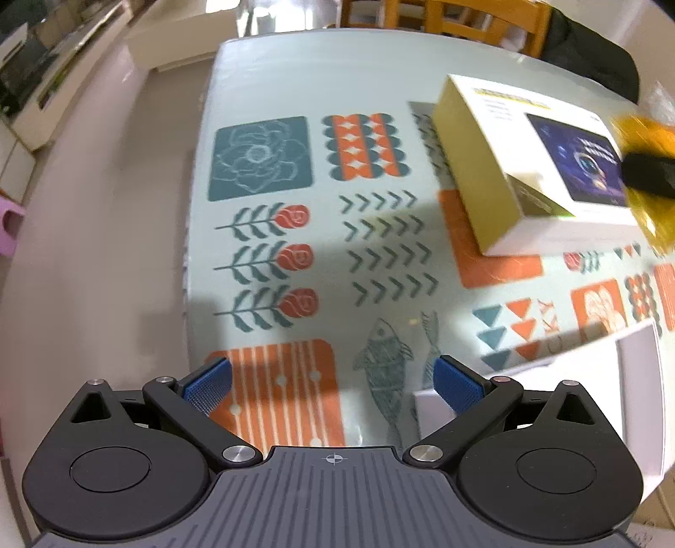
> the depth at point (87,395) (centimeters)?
roughly 7.2 centimeters
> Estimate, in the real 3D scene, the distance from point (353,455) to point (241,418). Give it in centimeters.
roughly 17.6 centimeters
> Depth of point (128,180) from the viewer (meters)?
roughly 1.151 meters
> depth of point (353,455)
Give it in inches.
roughly 2.5 inches
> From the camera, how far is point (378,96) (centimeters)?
roughly 32.4 centimeters
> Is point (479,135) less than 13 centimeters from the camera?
no
